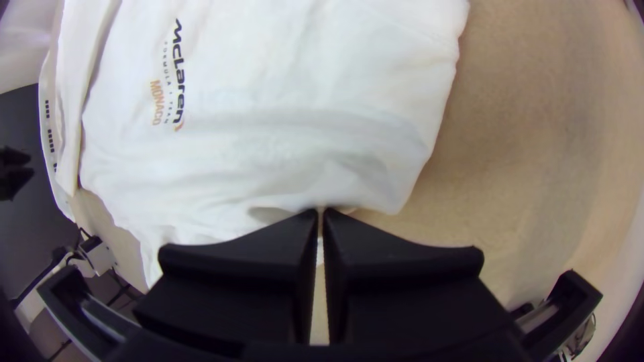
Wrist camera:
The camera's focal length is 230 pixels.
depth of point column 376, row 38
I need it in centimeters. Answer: 10 cm
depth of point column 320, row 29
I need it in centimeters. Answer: 10 cm
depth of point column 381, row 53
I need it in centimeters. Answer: 10 cm
